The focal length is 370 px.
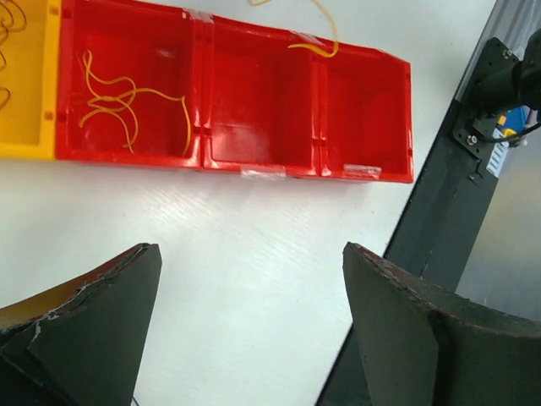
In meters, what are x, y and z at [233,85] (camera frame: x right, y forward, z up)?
(-0.043, 0.429, 0.138)

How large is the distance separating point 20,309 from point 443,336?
8.9cm

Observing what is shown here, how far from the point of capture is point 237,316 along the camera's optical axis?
414 mm

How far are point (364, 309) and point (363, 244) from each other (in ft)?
1.226

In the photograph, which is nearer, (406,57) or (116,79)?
(116,79)

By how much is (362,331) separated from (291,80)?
0.349m

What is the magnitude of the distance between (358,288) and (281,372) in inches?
13.64

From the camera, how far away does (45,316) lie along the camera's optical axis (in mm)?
71

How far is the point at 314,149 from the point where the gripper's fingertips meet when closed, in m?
0.243

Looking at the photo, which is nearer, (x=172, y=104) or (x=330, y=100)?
(x=172, y=104)

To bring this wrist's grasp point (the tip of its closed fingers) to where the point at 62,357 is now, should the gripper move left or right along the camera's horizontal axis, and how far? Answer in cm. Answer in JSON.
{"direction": "left", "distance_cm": 3.5}

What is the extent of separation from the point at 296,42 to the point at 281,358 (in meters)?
0.362

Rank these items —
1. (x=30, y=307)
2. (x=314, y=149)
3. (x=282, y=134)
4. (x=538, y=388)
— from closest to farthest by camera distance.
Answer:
1. (x=538, y=388)
2. (x=30, y=307)
3. (x=314, y=149)
4. (x=282, y=134)

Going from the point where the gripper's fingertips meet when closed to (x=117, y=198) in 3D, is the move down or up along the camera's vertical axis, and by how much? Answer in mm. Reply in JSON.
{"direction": "up", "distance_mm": 24}

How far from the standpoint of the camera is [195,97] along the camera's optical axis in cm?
33.3

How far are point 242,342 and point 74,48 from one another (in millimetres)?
339

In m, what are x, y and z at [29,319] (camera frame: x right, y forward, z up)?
(-0.047, 0.069, -0.023)

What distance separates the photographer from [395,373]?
0.315ft

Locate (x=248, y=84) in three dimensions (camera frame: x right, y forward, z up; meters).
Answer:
(-0.026, 0.436, 0.141)

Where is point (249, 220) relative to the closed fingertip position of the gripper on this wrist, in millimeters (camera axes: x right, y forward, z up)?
(-17, 279, -1)

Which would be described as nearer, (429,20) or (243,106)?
(243,106)

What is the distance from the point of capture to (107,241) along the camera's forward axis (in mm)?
369

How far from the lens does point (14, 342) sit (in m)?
0.059

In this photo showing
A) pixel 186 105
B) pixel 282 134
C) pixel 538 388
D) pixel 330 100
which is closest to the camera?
pixel 538 388

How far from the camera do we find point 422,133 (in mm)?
535

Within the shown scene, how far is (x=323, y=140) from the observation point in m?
0.379

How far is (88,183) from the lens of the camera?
0.366 m
